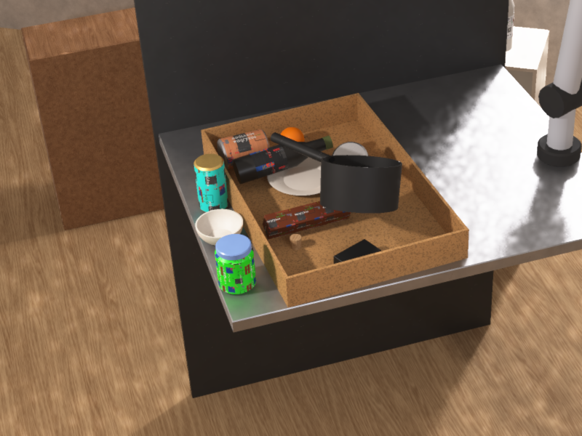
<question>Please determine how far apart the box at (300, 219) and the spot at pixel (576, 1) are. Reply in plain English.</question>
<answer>The box at (300, 219) and the spot at pixel (576, 1) are 0.74 m apart.</answer>
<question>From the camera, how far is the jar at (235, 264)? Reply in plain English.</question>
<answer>The distance between the lens and the jar at (235, 264) is 2.43 m.</answer>
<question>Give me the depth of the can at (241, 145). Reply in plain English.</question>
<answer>Along the camera's viewing axis, the can at (241, 145) is 2.81 m out.</answer>
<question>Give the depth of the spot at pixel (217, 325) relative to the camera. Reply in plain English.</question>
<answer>In camera coordinates, the spot at pixel (217, 325) has a depth of 3.41 m.</answer>
